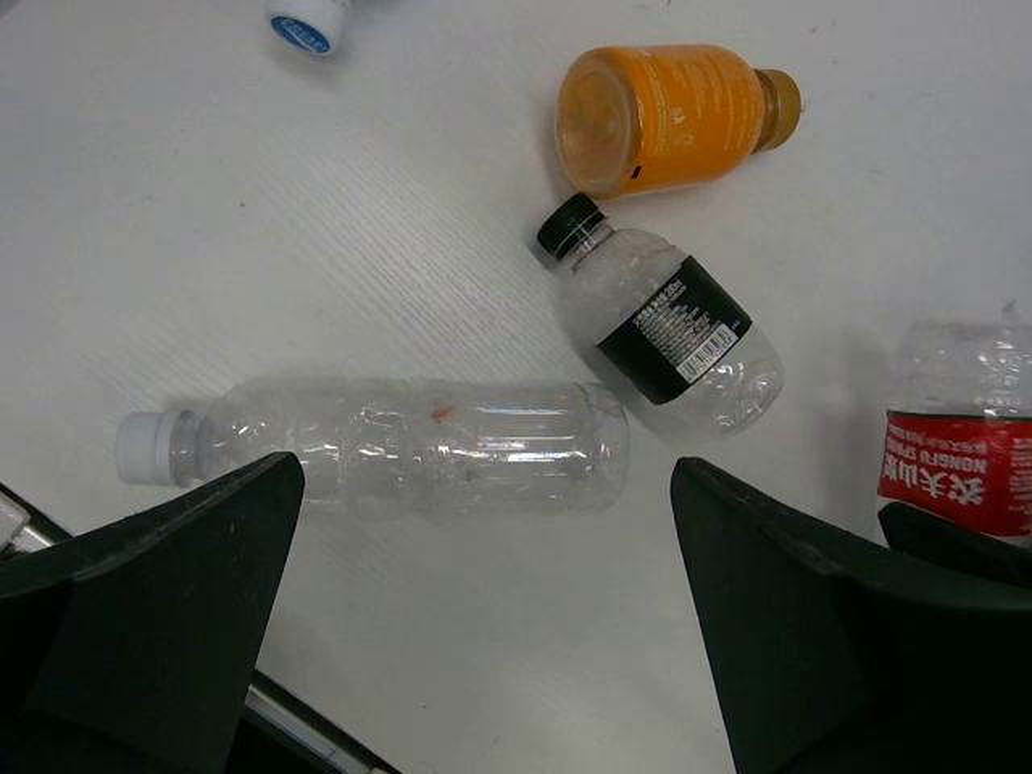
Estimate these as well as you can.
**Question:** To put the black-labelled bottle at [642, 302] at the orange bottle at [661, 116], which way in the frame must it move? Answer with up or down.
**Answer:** up

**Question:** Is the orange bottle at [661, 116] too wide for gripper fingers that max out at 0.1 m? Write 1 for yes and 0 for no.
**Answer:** 0

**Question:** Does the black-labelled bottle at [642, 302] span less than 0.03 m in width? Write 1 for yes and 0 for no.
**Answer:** 0

